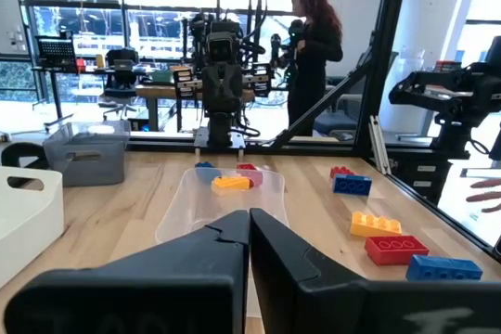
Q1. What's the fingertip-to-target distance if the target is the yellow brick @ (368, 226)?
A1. ~386mm

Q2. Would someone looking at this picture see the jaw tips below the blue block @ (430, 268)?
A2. no

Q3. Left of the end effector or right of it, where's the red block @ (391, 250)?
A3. right

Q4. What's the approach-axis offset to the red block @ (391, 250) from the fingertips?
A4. ~220mm

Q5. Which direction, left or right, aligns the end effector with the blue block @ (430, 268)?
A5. right

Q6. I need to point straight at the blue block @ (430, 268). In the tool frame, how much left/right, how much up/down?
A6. 226mm to the right; 163mm down

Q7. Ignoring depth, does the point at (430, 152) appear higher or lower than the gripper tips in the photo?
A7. higher

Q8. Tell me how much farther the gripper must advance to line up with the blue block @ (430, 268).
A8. ~180mm

